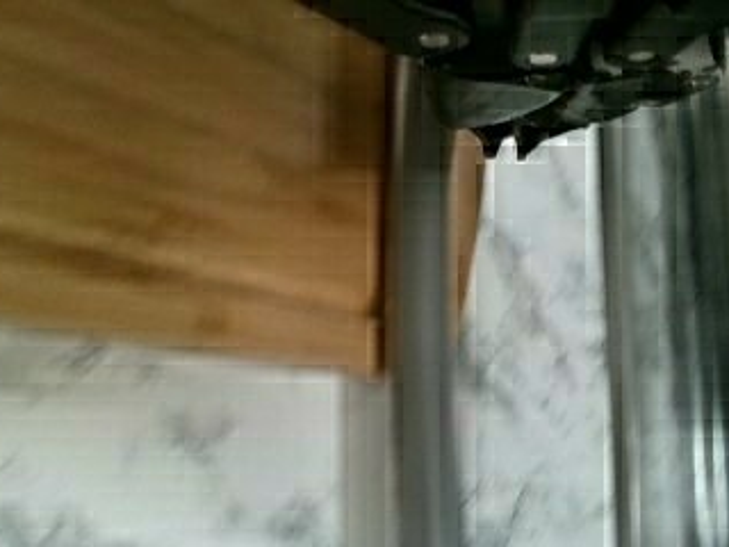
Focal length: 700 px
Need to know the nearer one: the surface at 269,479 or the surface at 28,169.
the surface at 28,169
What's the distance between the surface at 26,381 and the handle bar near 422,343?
94 mm
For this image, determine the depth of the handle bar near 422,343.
185 mm
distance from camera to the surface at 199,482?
177 mm
